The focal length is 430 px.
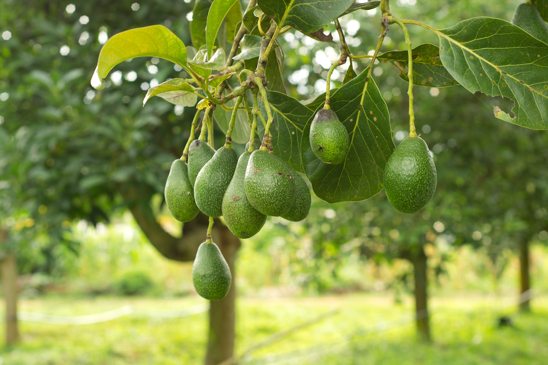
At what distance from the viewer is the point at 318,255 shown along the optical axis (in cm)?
425

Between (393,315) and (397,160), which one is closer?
(397,160)

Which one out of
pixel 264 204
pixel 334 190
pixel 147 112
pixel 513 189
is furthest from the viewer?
pixel 513 189

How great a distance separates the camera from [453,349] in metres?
5.17

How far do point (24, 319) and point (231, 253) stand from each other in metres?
5.26

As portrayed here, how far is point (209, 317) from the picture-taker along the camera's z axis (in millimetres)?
3752

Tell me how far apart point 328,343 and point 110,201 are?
409 centimetres

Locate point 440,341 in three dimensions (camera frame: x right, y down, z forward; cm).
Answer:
(217, 208, 557)

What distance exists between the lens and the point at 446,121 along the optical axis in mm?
3990

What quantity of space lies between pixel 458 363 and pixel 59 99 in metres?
4.55

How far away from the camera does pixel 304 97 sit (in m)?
3.19

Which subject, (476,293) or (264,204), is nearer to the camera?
(264,204)

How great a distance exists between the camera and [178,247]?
10.7 feet

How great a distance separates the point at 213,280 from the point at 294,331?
544 centimetres

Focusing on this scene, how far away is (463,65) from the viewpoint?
24.1 inches

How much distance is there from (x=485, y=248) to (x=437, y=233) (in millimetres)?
1604

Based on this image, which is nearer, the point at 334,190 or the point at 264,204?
the point at 264,204

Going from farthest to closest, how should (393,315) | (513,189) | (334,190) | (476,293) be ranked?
(476,293), (393,315), (513,189), (334,190)

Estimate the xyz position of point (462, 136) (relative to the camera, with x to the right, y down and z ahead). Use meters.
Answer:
(1.69, -0.42, 3.83)

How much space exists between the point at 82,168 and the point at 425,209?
251 cm

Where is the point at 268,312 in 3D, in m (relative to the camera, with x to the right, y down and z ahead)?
(-0.09, 2.35, 7.71)

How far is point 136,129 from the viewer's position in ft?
7.17

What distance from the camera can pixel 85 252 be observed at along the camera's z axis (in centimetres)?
1004
